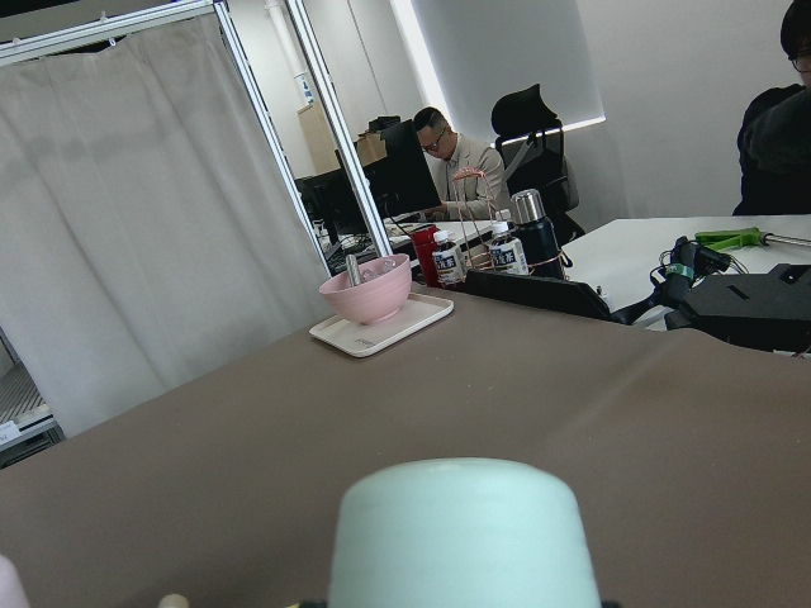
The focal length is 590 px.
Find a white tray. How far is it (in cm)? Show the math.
Position in the image: (361, 341)
Opposite edges: (327, 343), (452, 306)
Size in pixels = sqrt((452 - 327)**2 + (343 - 306)**2) = 130 px
Real size ~ 25.2 cm
Depth = focal length * real size / size in pixels = 590 * 25.2 / 130 = 114.4 cm
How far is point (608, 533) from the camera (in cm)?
45.1
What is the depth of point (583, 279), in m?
1.271
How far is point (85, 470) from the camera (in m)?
0.978
